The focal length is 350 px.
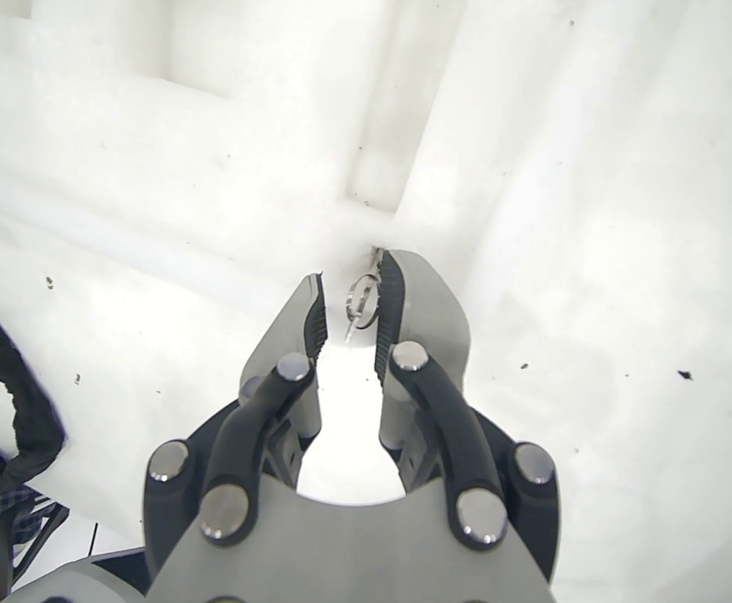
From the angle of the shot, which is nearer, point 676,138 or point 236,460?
point 236,460

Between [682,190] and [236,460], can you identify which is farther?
[682,190]

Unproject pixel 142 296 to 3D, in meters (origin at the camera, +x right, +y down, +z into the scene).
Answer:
(-0.143, -0.004, 0.216)

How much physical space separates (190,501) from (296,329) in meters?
0.05

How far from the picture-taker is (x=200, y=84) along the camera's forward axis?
124mm

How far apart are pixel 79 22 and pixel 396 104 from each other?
13.5 cm

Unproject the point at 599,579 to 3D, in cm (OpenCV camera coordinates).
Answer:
(15.9, 19.1, 22.8)

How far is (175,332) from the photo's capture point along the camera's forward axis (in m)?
0.22

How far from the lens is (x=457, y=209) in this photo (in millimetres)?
124

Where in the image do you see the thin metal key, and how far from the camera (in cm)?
(359,299), 14.2 cm

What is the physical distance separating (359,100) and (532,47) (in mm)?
58

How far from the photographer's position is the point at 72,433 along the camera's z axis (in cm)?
30.2

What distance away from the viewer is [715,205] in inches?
4.94

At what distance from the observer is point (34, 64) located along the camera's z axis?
0.434ft

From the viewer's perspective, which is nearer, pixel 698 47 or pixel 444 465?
pixel 444 465

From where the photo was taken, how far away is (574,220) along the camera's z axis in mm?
141

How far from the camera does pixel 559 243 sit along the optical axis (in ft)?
0.48

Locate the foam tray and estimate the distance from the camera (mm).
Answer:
[133,148], 140 mm

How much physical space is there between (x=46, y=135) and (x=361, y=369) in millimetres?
194
